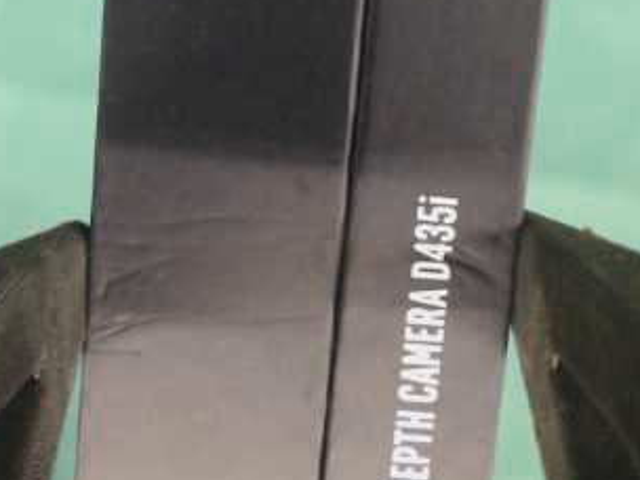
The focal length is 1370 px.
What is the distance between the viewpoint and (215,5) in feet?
0.477

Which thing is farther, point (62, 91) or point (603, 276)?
point (62, 91)

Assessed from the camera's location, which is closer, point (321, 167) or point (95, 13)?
point (321, 167)

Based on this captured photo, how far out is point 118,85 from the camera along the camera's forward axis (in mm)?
149

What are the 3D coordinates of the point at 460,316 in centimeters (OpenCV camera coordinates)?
(1.6, 0.9, 15.6)

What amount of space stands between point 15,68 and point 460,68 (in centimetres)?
38.4

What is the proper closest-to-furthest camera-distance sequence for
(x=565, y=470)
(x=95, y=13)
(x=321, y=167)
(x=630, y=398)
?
(x=630, y=398) → (x=565, y=470) → (x=321, y=167) → (x=95, y=13)

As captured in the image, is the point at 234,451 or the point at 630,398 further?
the point at 234,451

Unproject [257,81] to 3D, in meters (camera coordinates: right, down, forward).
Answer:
(-0.007, -0.017, 0.148)

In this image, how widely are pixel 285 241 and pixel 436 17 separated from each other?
0.030 meters

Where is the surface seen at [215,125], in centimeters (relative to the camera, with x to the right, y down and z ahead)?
(-1.1, -1.3, 15.0)

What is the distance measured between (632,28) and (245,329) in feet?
1.165

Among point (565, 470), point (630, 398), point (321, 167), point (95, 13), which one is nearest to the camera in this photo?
point (630, 398)

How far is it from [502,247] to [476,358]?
0.045 ft

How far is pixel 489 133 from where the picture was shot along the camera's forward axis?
0.150m

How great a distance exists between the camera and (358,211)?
15.3cm

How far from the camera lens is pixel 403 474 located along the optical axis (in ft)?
0.535

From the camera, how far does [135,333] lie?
15.8 centimetres

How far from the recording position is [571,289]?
12.6cm

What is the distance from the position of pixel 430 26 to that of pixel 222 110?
0.96 inches

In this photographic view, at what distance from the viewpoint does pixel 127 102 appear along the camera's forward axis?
149 millimetres

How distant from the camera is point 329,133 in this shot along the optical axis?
0.150 metres
